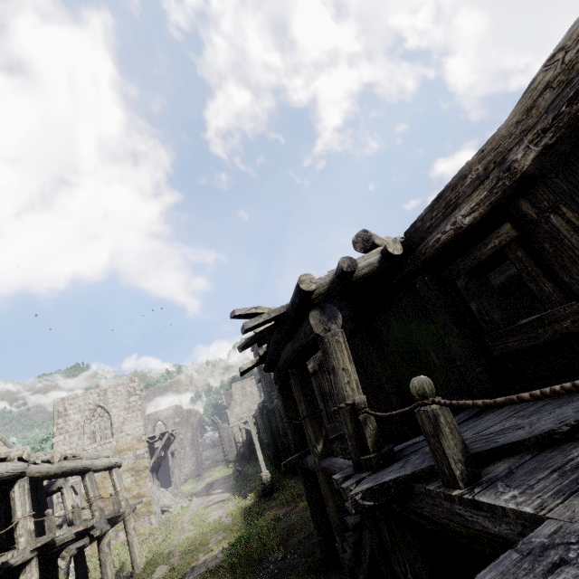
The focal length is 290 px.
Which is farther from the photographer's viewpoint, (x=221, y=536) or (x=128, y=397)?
(x=128, y=397)

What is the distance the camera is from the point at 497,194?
11.7 feet

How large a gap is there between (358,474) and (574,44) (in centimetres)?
494

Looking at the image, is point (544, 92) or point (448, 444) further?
point (544, 92)

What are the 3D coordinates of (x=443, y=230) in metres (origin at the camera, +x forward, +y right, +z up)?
(4.46, 2.37, 0.91)

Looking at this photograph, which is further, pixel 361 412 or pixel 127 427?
pixel 127 427

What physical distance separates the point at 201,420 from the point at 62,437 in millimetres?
26554

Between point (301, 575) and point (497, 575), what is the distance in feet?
25.6

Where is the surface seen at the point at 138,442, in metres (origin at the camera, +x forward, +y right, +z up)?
(23.19, -12.06, -12.28)

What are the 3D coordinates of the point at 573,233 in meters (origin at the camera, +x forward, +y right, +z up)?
(3.03, 2.97, 0.58)

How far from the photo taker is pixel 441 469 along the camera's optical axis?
2.21 metres

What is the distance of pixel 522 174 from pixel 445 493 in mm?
3368

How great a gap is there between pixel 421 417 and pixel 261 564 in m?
9.32

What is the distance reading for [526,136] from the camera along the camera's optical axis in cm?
319

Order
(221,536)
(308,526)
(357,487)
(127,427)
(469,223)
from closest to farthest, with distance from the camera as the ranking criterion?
(357,487) < (469,223) < (308,526) < (221,536) < (127,427)

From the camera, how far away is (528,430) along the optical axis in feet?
7.79

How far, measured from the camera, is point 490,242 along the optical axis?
382 centimetres

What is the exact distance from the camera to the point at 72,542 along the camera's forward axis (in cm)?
1016

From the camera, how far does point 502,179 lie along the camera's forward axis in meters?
3.46

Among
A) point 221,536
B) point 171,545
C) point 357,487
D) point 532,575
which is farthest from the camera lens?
point 171,545

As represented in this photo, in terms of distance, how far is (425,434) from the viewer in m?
2.35

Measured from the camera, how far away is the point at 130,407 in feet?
79.7

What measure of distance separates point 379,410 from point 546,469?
599 cm
